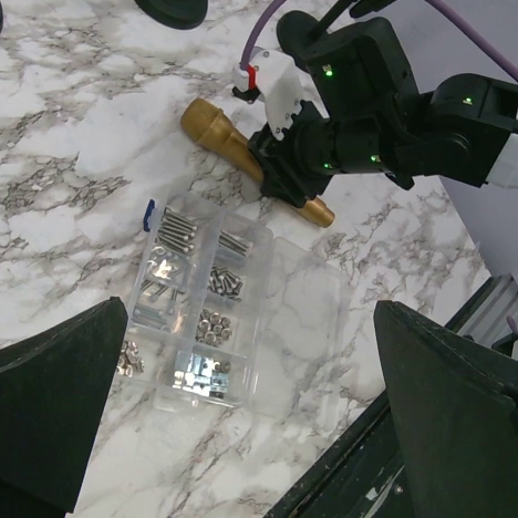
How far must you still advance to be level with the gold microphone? 35 cm.
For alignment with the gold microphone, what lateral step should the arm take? 7 cm left.
